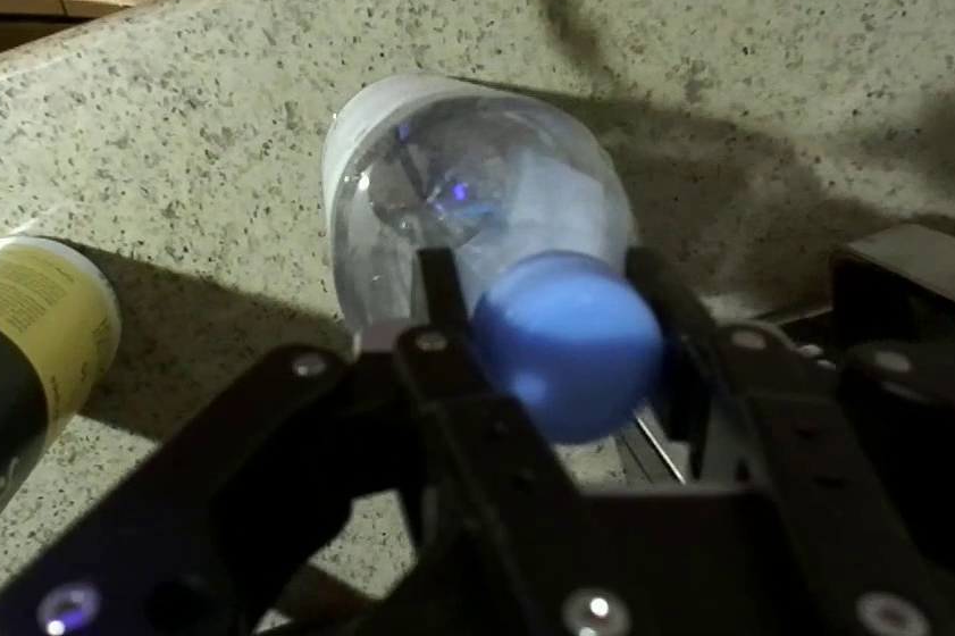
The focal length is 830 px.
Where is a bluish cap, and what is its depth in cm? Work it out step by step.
Position in the image: (564, 325)
Endpoints: (503, 274), (634, 408)
Span in the image = √((634 − 503)² + (408 − 274)²) = 187 px
True span ≈ 3.3 cm
Distance from the camera = focal length × true span ÷ span in the image = 830 × 3.3 ÷ 187 = 14.6 cm
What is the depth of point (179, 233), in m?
0.40
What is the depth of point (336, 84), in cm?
38.7
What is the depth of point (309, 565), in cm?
43.9
